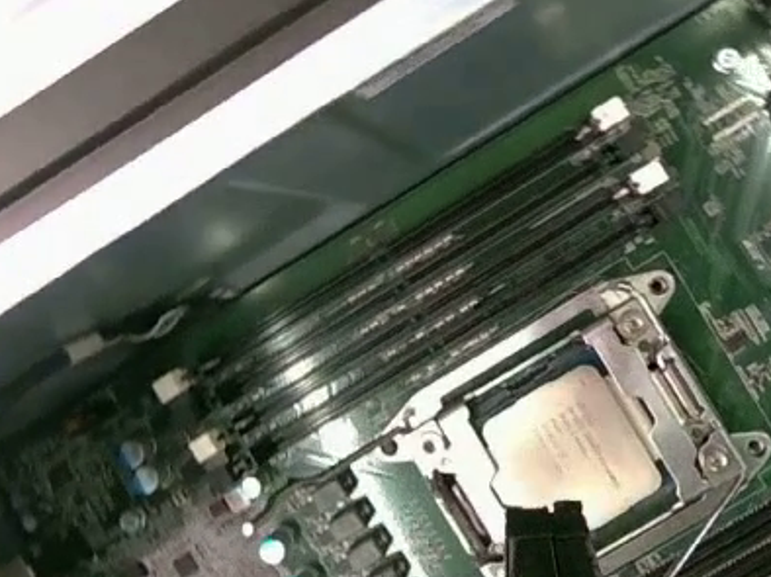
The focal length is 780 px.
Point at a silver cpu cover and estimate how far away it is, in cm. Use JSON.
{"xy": [588, 411], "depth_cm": 22.3}
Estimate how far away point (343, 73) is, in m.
0.085
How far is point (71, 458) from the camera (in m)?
0.241
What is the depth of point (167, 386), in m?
0.220
